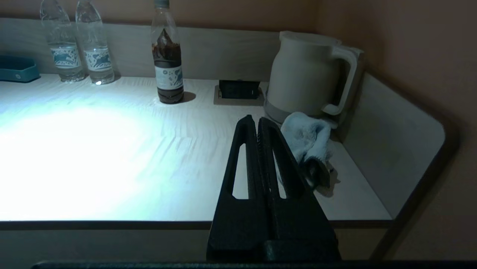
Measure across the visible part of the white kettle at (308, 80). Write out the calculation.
Physical size ≈ 16.9 cm
Edge pixels: (271, 72), (353, 91)
Size in pixels = √((353 - 271)² + (91 - 72)²) = 84 px
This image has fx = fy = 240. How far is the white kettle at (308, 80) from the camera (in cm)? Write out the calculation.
Distance = focal length · physical size / size in pixels = 240 · 16.9 / 84 = 48.3 cm
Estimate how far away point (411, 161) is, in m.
0.314
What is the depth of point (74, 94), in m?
0.617
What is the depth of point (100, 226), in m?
0.318
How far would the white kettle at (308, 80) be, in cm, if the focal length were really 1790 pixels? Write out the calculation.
Distance = focal length · physical size / size in pixels = 1790 · 16.9 / 84 = 360.1 cm
